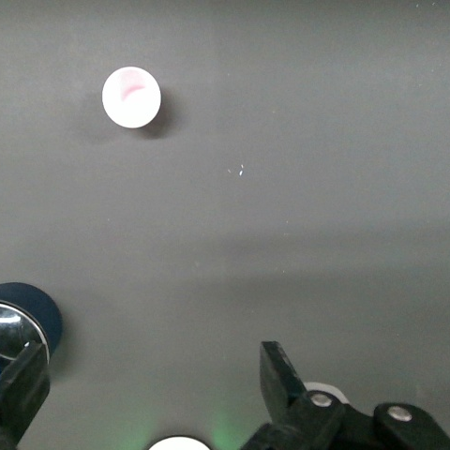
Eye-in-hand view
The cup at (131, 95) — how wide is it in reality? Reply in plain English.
Something like 8.2 cm.
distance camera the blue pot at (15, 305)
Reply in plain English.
That's 55.4 cm.
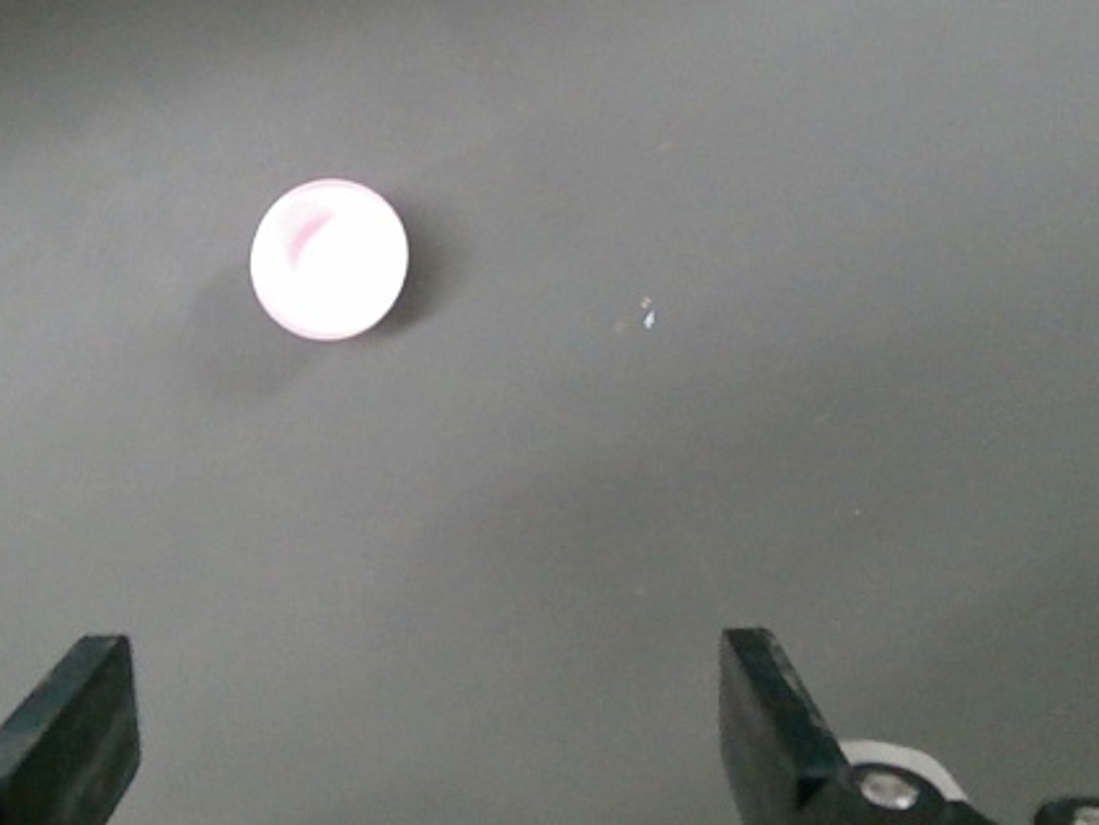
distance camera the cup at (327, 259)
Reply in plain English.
That's 54.1 cm.
